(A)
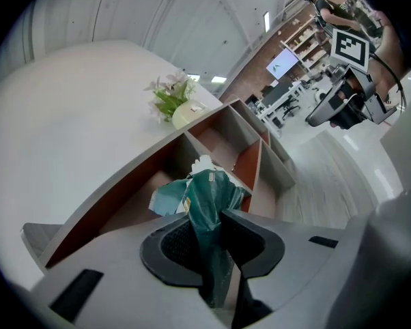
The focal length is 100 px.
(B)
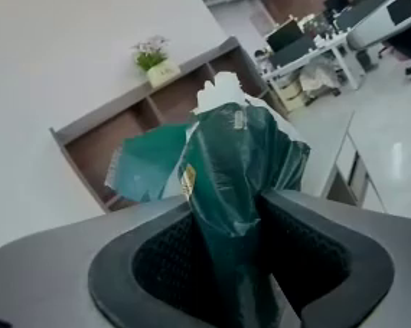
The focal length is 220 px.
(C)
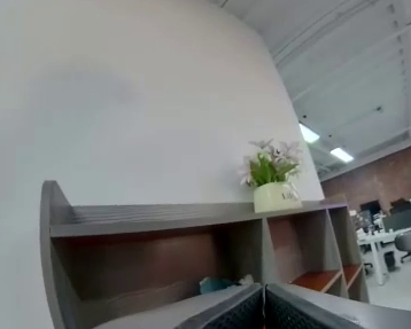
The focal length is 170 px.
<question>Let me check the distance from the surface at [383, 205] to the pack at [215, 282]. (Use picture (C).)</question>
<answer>about 523.2 centimetres</answer>
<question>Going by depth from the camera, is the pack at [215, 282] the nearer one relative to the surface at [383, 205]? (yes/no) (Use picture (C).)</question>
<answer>yes</answer>
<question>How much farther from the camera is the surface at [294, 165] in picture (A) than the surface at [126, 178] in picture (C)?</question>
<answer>20.6 centimetres</answer>
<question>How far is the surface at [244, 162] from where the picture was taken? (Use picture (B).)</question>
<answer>about 9.9 centimetres</answer>
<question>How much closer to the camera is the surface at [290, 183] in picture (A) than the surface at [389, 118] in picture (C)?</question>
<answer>184.6 centimetres</answer>
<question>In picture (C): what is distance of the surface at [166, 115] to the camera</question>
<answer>about 46.9 centimetres</answer>
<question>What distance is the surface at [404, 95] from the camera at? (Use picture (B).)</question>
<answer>about 162.3 centimetres</answer>
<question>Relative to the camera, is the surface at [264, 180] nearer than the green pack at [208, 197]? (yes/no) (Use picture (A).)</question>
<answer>no</answer>
